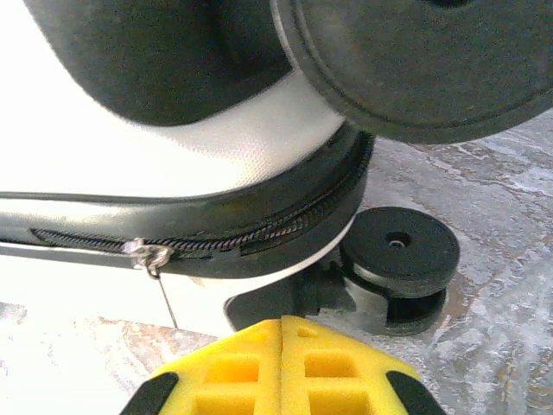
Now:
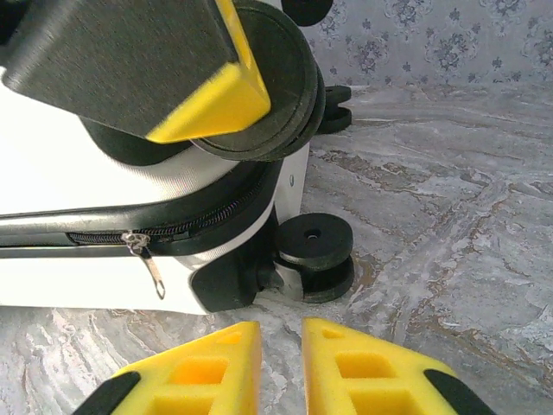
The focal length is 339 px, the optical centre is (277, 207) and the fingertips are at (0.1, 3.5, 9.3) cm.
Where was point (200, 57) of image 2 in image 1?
out of view
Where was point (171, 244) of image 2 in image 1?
[206, 263]
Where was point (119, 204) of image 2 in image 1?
[124, 194]
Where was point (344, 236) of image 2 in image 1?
[444, 251]
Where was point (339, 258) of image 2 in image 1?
[441, 282]
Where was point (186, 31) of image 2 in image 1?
out of view
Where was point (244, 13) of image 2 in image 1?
out of view
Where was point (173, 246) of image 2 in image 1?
[210, 266]
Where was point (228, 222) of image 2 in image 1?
[304, 234]
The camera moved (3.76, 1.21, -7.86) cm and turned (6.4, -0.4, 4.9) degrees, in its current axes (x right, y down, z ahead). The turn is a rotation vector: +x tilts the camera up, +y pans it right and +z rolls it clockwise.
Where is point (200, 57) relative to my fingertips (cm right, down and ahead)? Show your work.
In image 1: out of view, so can't triangulate
Estimated depth ≈ 7.8 cm
Right of the camera = (x − centre x) × depth ÷ focal length = (200 − 277) × 7.8 ÷ 339 = -1.8 cm
Down from the camera = (y − centre y) × depth ÷ focal length = (57 − 207) × 7.8 ÷ 339 = -3.5 cm
From the fingertips = (right, down, depth) − fingertips = (-1.8, -3.5, 7.8) − (0.1, 3.5, 9.3) = (-1.9, -7.0, -1.5) cm
Would the fingertips close on that exact spot? no
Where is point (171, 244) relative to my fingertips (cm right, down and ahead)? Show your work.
In image 1: (206, 263)
Lens distortion: small
Corrected for the turn = (206, 263) rotated by (-6.4, 0.4, -4.9) degrees = (213, 309)
Shift in y = 309 − 244 = 65 px
Pixels from centre = 309 − 207 = 102 px
Depth = (focal length × move down − pixels from centre × move ahead) ÷ shift = (339 × 1.21 − 102 × (-7.86)) ÷ 65 = (410.19 − (-801.72)) ÷ 65 = 1211.91 ÷ 65 = 18.6 cm
Right of the camera = (x − centre x) × depth ÷ focal length = (171 − 277) × 18.6 ÷ 339 = -5.8 cm
Down from the camera = (y − centre y) × depth ÷ focal length = (244 − 207) × 18.6 ÷ 339 = 2.0 cm
From the fingertips = (right, down, depth) − fingertips = (-5.8, 2.0, 18.6) − (0.1, 3.5, 9.3) = (-5.9, -1.5, 9.3) cm
Would the fingertips close on that exact spot? no
